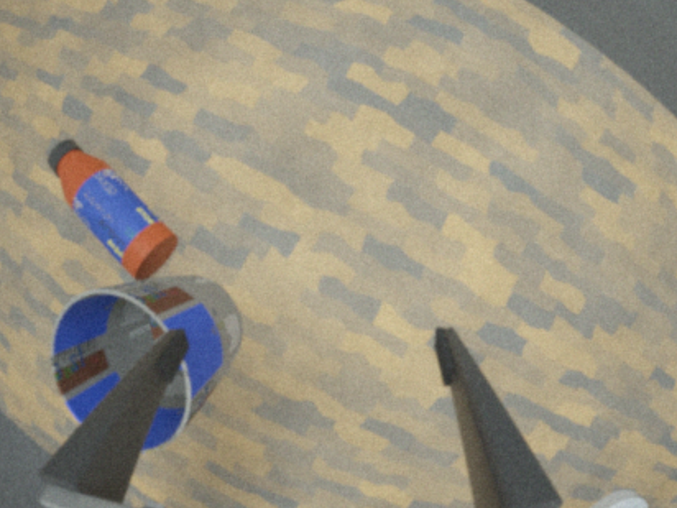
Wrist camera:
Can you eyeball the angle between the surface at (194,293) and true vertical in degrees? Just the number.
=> 3
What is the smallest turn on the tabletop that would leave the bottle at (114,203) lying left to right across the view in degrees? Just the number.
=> 42
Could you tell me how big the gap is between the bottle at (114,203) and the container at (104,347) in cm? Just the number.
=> 0.7
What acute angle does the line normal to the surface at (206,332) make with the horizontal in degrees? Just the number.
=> 2
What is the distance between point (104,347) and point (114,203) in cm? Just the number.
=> 9.8
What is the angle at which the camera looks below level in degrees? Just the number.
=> 86
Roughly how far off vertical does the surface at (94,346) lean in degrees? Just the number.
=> 2
